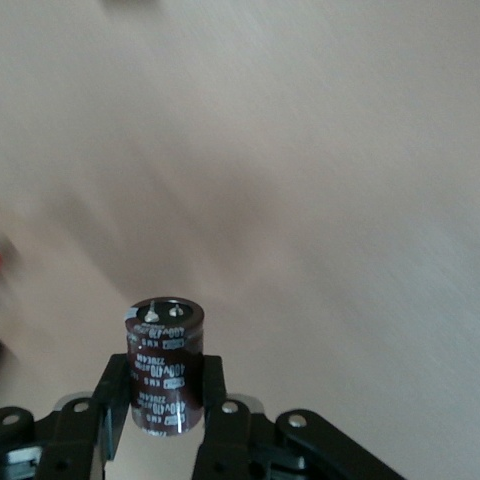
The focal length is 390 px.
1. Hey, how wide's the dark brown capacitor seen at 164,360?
Roughly 2.6 cm
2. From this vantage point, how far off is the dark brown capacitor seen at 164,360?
Roughly 13.1 cm
